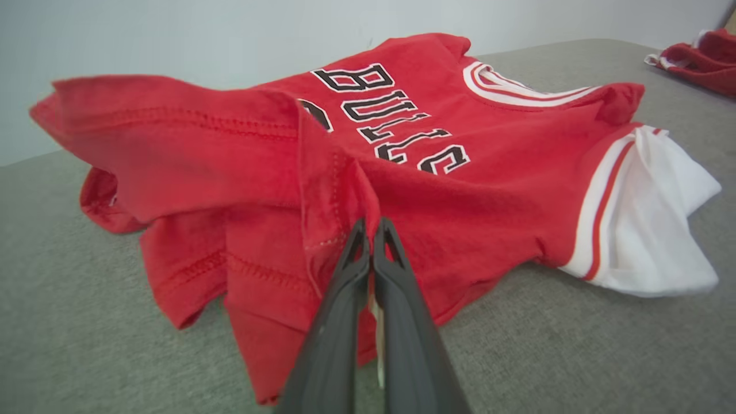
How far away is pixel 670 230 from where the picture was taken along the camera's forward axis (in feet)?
0.417

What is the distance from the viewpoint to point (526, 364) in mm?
110

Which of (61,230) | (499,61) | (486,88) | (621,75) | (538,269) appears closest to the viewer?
(538,269)

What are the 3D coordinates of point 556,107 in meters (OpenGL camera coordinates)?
(0.141, 0.083, -0.203)

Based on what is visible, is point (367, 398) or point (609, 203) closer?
point (367, 398)

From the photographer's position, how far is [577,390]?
0.104 m

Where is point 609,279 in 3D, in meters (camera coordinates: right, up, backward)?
(0.109, -0.027, -0.121)

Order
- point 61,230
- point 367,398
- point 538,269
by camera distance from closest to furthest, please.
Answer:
point 367,398
point 538,269
point 61,230

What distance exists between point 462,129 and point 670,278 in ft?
0.493

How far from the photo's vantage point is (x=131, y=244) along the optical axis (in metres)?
0.152

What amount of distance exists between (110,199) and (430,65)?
0.278m

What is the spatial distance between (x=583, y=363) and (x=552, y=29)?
0.735 metres

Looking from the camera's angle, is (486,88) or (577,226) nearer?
(577,226)

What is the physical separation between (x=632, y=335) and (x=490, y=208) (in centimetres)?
8.3

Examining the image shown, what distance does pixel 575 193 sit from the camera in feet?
0.509

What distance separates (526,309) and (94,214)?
0.789 ft

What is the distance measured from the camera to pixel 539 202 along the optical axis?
14.5 centimetres

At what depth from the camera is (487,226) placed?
0.469ft

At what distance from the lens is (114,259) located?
14.5 cm

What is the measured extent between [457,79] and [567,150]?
128 mm

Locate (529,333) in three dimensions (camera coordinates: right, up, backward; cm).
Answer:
(7.0, -4.9, -11.7)

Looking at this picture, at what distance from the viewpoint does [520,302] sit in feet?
0.414
